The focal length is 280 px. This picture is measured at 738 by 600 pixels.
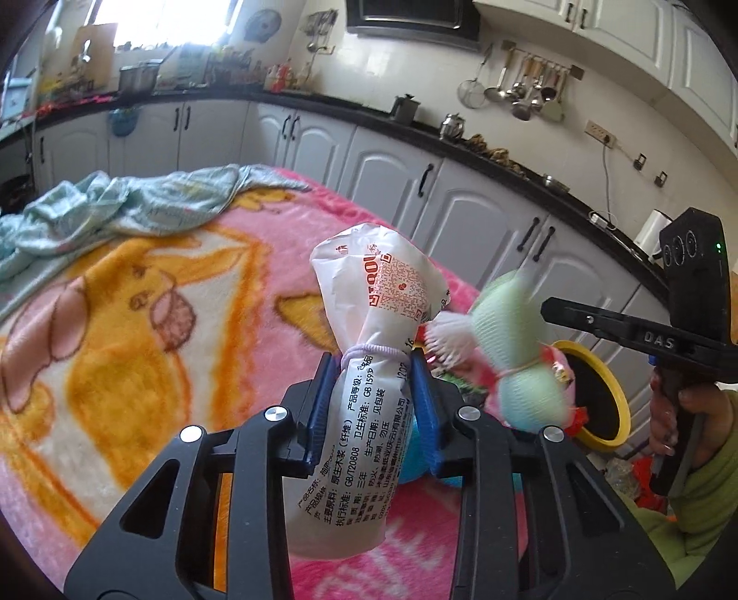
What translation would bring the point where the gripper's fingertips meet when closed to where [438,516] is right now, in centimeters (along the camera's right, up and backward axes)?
(5.3, -13.2, -2.9)

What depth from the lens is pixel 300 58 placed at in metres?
1.54

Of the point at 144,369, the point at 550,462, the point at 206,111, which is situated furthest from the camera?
the point at 206,111

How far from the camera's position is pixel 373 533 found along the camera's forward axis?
0.257ft

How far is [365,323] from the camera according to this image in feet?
0.38

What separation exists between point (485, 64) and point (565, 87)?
1.392ft

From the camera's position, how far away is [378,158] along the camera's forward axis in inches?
39.42

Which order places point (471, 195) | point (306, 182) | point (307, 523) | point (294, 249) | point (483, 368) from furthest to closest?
point (471, 195) > point (306, 182) > point (294, 249) > point (483, 368) > point (307, 523)

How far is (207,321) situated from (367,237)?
0.622 ft

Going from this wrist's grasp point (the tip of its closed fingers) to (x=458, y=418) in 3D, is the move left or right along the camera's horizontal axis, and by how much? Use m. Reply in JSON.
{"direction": "right", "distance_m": 0.027}

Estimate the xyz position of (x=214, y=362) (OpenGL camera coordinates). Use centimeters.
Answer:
(-13.1, -5.8, -21.1)

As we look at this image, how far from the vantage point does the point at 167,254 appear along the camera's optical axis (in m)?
0.29

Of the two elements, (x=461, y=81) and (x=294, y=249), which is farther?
(x=461, y=81)

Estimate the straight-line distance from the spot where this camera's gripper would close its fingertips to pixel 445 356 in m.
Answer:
0.18

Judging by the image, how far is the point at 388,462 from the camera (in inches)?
3.53

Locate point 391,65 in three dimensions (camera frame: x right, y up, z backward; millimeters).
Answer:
(137, 1364, -1290)

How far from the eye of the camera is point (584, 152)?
0.92 m

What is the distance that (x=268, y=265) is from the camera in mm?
337

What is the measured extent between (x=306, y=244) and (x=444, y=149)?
68.2 cm

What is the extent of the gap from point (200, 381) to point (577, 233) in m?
0.95

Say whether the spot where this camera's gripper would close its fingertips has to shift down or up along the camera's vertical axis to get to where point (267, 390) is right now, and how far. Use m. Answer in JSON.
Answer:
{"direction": "down", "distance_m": 0.043}

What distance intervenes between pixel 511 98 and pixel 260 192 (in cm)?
129.3

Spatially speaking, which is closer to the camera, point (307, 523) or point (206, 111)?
point (307, 523)

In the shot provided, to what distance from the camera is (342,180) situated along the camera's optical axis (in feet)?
3.72

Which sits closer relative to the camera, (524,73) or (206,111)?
(524,73)

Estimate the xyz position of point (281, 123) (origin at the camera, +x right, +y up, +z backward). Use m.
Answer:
(-0.447, 0.869, -1.211)

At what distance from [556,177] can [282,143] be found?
4.473 feet
